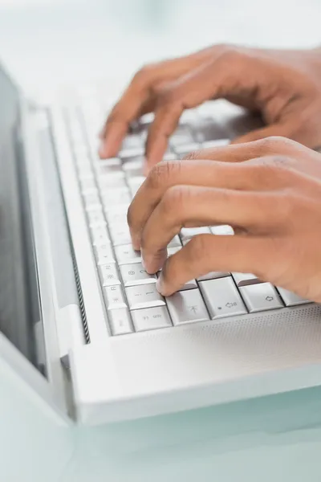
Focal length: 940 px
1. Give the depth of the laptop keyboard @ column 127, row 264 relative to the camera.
55 centimetres
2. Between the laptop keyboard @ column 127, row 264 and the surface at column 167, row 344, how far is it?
8 centimetres
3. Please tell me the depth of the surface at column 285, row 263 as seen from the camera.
48 centimetres
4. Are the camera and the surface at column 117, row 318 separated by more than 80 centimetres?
no
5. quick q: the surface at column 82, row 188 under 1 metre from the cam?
yes
